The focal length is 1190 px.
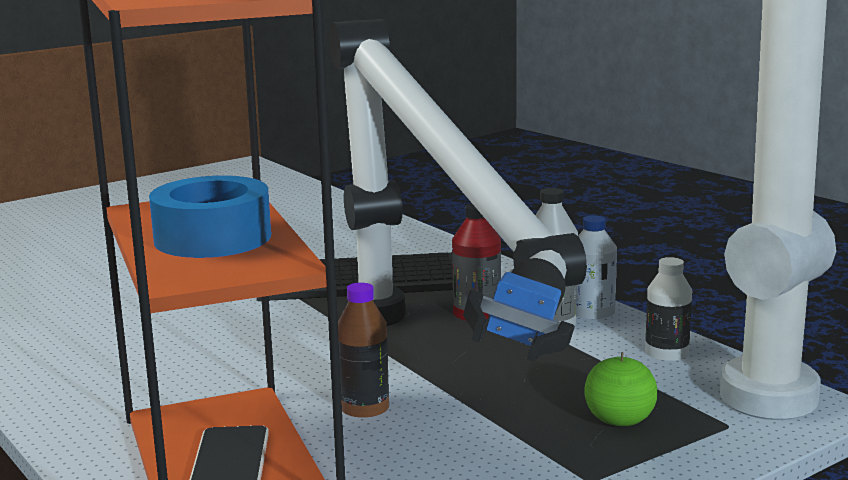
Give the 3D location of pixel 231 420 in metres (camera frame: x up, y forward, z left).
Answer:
(-0.203, 1.333, 0.216)

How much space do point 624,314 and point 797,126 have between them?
461 mm

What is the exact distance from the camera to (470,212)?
1.593 m

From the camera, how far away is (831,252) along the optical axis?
51.84 inches

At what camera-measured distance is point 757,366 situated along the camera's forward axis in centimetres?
134.5

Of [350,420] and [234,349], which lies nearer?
[350,420]

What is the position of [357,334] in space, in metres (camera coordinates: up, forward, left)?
(-0.106, 1.328, 0.074)

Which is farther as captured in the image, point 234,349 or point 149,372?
point 234,349

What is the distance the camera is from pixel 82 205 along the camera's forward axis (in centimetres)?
217.9

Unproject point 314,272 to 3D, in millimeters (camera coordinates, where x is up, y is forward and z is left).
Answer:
(-29, 1072, 99)

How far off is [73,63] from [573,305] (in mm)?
1143

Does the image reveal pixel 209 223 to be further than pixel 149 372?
Yes

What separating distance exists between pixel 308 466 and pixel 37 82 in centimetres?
124.1

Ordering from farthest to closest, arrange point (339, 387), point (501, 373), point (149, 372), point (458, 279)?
1. point (458, 279)
2. point (501, 373)
3. point (339, 387)
4. point (149, 372)

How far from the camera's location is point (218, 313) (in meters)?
1.669

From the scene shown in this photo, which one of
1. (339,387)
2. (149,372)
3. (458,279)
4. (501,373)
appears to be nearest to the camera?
(149,372)

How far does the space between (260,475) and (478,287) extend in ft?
1.636

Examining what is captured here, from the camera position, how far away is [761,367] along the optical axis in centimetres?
134.1

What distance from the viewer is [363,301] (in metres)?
1.331

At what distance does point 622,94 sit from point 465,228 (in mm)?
4106

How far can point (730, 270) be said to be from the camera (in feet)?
4.345

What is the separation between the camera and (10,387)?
145.7 centimetres

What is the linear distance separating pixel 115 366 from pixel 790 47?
0.896 metres
